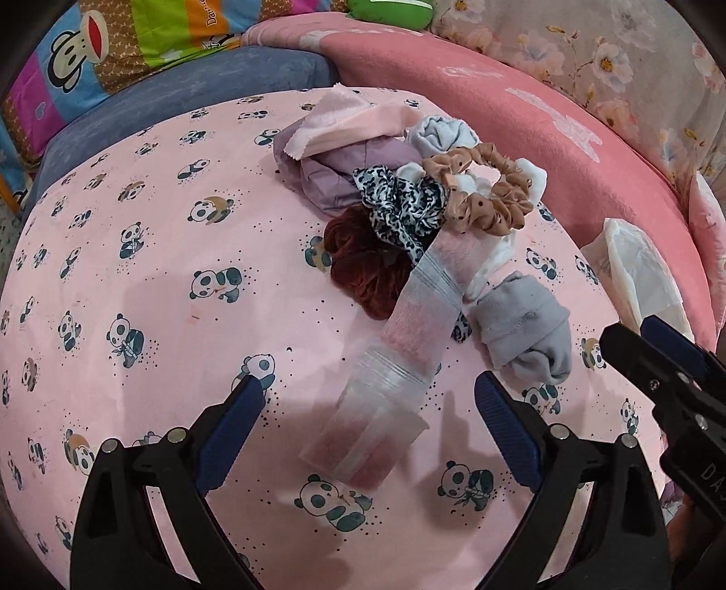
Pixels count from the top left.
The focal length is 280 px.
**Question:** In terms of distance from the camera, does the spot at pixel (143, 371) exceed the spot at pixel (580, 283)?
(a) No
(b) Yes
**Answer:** a

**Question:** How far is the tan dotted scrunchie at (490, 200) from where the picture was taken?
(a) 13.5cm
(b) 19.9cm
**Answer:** a

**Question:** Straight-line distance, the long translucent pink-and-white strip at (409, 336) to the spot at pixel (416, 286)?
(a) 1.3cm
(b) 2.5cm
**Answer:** b

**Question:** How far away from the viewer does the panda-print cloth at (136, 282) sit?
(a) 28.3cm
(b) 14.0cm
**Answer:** b

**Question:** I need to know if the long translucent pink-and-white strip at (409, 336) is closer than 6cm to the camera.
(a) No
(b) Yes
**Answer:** a

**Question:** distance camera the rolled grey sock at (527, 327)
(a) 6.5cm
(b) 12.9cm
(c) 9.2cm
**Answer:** b

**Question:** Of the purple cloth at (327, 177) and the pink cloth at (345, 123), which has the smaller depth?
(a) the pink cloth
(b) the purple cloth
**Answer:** a

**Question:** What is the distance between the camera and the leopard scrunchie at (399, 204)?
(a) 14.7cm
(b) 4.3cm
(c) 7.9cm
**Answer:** a

